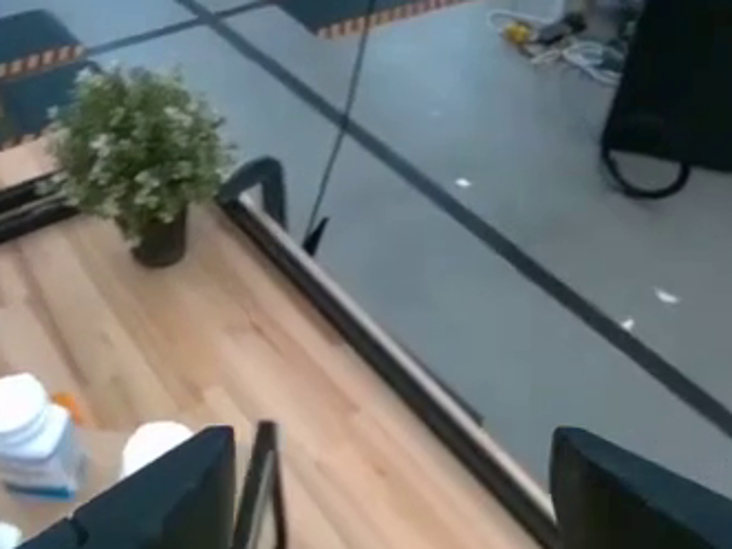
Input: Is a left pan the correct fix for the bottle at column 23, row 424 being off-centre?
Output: yes
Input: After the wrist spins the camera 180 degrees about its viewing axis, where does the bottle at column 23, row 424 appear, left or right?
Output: right
